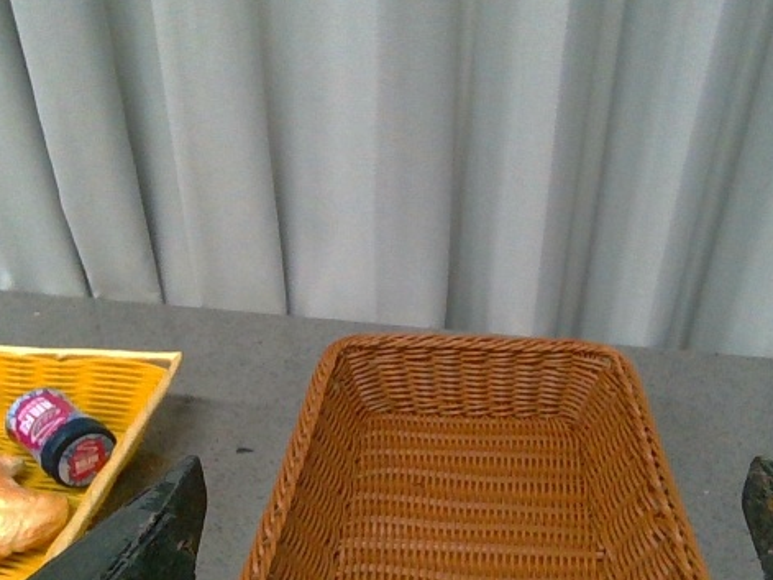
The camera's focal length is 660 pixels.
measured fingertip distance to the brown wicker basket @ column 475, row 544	13.6 in
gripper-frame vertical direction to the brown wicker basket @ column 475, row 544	down
